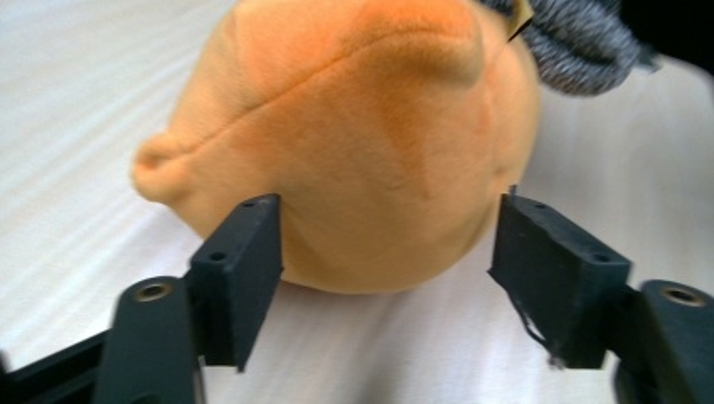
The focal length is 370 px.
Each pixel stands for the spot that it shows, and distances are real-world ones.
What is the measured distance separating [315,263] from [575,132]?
23.2cm

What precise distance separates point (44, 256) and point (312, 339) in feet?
0.377

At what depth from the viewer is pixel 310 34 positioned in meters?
0.089

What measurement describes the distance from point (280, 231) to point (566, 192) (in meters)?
0.188

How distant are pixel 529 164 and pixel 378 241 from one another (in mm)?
157

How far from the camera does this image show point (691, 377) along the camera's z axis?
0.047 metres

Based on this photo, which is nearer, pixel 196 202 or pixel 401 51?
pixel 401 51

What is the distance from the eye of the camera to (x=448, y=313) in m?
0.156

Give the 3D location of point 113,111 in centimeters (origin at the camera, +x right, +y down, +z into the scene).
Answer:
(-13.9, -5.2, 20.7)

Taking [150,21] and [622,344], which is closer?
[622,344]

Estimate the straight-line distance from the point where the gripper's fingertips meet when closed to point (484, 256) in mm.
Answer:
85

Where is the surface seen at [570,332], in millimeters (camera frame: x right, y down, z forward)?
(41, 25, 70)

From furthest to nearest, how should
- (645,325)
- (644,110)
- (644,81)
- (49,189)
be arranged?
(644,81), (644,110), (49,189), (645,325)

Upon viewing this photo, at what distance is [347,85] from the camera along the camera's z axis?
0.075 meters

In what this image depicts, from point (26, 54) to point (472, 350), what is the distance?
0.308m

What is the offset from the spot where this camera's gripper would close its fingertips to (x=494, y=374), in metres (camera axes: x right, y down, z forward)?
(0.044, 0.060, 0.029)

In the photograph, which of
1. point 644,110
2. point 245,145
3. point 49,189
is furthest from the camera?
point 644,110

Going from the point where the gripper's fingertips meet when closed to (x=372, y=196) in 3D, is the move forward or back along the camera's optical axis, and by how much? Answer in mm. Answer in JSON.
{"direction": "back", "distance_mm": 27}

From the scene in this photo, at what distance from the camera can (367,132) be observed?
7.9 cm

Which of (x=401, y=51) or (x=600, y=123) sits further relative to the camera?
(x=600, y=123)

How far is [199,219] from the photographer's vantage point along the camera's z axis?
102 mm

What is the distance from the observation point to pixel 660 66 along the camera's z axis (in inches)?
13.32

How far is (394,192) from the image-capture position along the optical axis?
0.085 metres

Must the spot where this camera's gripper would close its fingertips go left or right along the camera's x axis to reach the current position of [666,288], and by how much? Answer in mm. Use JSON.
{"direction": "right", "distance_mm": 44}

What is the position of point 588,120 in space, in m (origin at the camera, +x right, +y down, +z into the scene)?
(0.170, -0.060, 0.266)

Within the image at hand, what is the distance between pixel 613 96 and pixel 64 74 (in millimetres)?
393

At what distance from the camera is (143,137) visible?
197 millimetres
